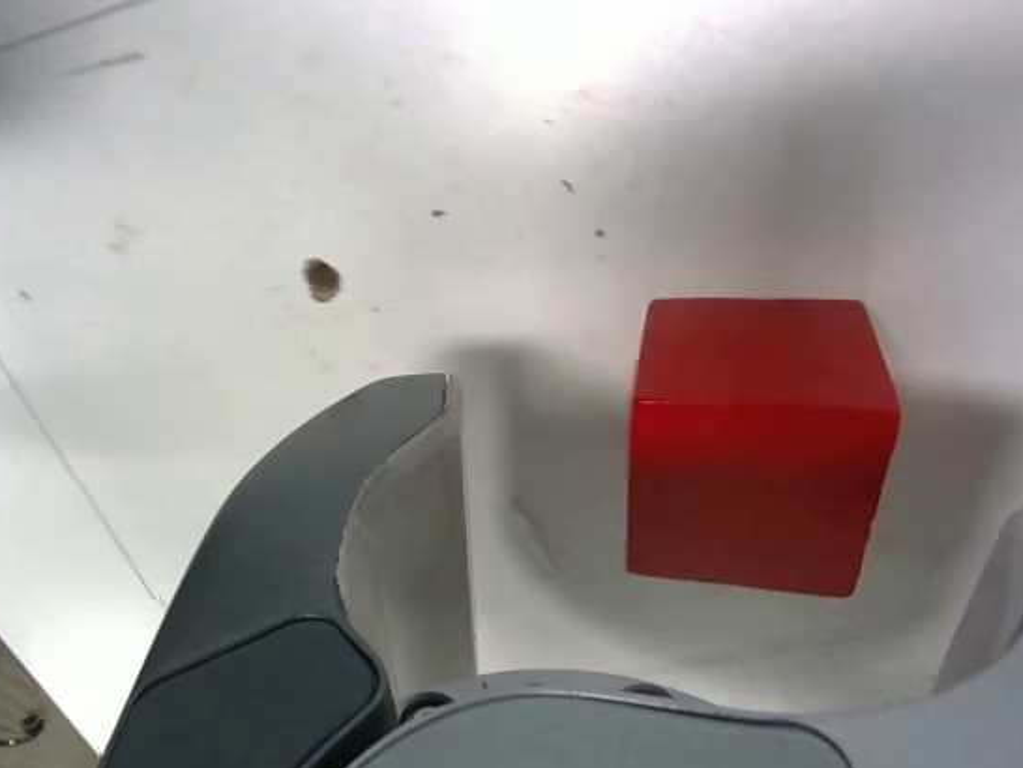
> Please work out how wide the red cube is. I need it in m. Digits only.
0.039
